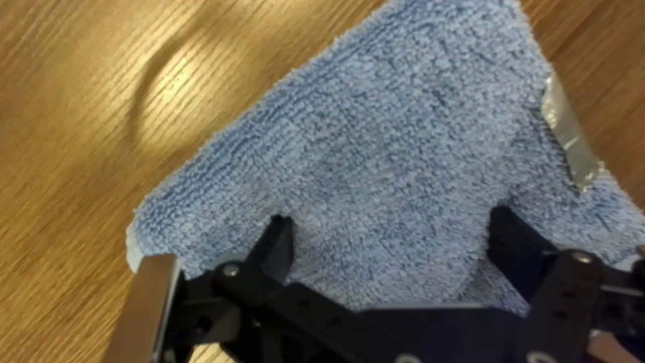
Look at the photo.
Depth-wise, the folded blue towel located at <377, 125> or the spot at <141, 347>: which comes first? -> spot at <141, 347>
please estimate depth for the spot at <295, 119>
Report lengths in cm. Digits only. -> 14.5
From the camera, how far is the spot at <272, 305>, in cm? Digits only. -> 9.2
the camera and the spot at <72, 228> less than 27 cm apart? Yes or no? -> Yes
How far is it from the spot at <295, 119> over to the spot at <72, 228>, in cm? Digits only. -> 10.9
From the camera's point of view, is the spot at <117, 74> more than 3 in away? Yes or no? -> Yes
